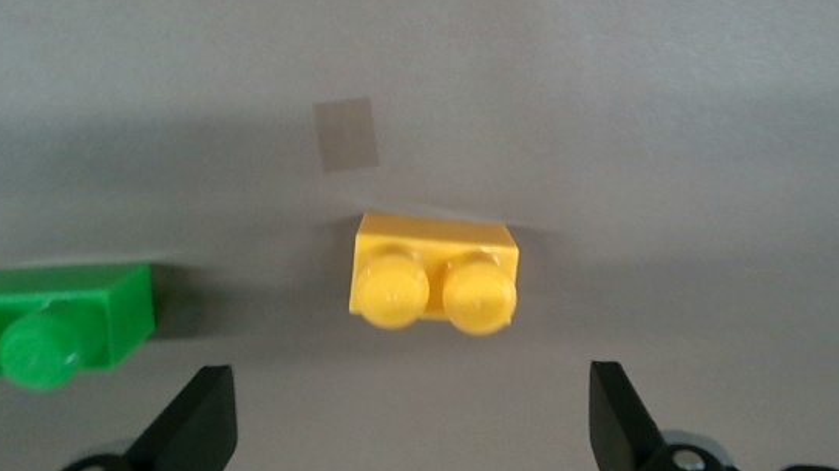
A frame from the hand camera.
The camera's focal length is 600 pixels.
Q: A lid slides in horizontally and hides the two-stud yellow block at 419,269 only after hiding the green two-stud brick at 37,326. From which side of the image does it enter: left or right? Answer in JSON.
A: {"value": "left"}
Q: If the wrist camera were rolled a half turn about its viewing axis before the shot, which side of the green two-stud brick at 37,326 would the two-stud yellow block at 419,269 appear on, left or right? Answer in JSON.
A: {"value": "left"}
